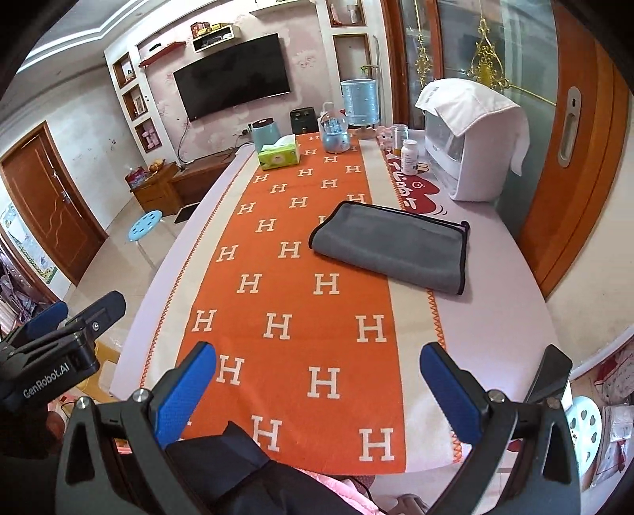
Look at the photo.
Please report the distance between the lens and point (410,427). 9.8 inches
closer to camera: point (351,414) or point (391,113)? Point (351,414)
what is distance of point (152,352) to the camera 14.7 inches
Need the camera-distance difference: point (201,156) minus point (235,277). 71.3 inches
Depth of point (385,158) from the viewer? 28.3 inches
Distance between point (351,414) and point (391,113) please 76.3 inches
